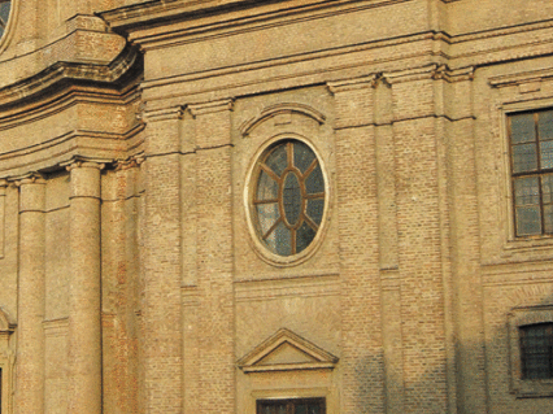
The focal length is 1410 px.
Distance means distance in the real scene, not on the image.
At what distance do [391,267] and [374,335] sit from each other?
1.14 metres

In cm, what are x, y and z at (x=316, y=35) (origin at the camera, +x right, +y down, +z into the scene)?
(70, -301, 2489)

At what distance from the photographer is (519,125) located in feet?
78.7

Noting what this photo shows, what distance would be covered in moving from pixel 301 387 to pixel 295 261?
2.15 m

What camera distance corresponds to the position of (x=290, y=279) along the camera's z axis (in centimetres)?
2483

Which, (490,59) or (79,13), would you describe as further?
(79,13)

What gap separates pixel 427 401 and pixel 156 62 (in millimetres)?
8219

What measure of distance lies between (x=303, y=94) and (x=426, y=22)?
8.55 feet

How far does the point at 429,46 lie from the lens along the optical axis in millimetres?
23827

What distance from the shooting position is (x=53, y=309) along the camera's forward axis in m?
29.5

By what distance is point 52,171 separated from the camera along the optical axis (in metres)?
29.8

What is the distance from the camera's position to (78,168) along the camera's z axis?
2874 cm

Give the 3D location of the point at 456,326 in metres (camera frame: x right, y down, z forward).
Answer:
(2.89, 1.92, 23.54)

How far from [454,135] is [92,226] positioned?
8.21 meters

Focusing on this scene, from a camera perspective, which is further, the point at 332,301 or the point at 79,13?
the point at 79,13

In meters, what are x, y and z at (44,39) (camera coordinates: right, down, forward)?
(-5.13, -3.71, 30.97)

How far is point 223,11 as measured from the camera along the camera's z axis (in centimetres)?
2559

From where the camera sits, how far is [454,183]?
2400 centimetres

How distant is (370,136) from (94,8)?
8333mm

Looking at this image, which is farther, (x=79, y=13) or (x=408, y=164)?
(x=79, y=13)

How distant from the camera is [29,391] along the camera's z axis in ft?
96.4
